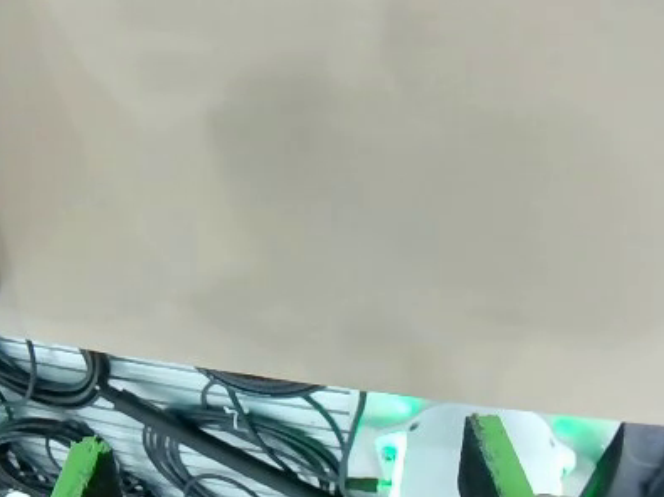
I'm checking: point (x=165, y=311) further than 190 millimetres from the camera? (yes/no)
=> Yes.
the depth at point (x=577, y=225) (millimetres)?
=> 227 millimetres.
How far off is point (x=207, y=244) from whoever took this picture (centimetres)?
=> 26.6 centimetres.
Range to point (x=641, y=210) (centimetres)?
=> 21.7 centimetres.
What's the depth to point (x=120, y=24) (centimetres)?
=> 20.8 centimetres.
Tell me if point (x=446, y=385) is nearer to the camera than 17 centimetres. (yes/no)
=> No.
